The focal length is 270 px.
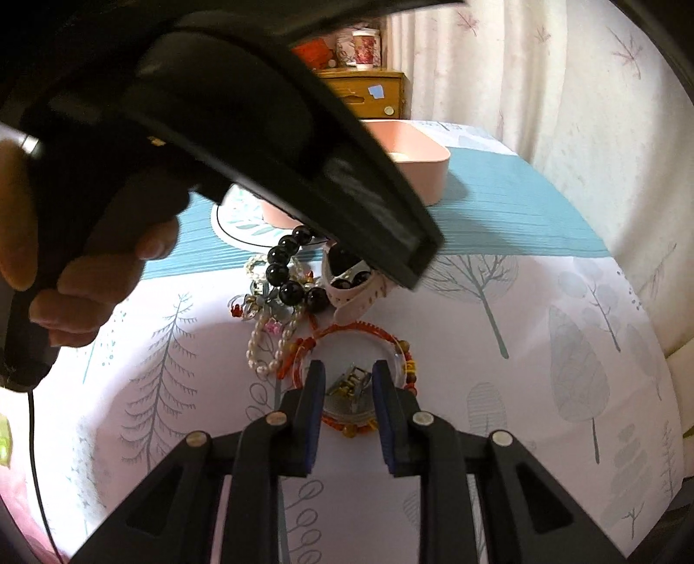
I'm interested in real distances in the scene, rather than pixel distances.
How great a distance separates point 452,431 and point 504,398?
0.08m

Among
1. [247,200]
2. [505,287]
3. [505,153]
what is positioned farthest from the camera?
[505,153]

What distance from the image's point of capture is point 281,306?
15.7cm

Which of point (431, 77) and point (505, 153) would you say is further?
point (431, 77)

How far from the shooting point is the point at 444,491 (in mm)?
46

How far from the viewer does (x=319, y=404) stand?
0.09 metres

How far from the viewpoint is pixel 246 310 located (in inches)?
6.11

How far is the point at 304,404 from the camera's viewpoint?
0.278 feet

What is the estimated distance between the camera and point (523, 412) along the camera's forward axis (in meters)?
0.11

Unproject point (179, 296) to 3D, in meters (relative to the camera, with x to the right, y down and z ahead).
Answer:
(-0.129, -0.001, 0.173)

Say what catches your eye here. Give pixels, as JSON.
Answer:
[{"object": "red beaded bracelet", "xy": [360, 339]}]

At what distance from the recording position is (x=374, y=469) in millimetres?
105

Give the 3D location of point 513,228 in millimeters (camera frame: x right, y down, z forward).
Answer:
(152, -65, 204)

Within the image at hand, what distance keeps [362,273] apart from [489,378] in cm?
9.3

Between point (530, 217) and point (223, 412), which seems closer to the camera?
point (223, 412)

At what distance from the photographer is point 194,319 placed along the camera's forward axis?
16.1 cm

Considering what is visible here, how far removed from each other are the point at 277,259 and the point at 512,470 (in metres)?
0.16

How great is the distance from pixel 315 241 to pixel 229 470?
0.17 meters
